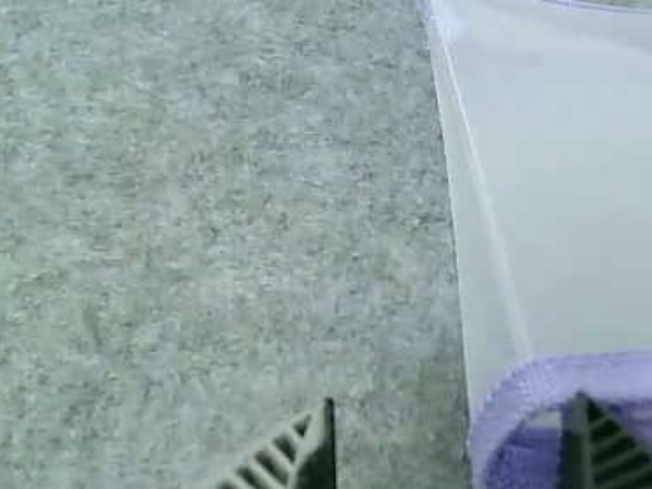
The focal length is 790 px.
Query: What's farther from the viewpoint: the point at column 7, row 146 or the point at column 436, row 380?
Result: The point at column 7, row 146
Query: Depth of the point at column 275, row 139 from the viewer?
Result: 11.3in
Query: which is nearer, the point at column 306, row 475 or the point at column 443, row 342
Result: The point at column 306, row 475
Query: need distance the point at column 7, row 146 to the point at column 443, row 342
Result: 6.3in
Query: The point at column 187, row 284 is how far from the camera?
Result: 10.2in
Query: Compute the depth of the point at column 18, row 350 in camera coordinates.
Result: 9.7in
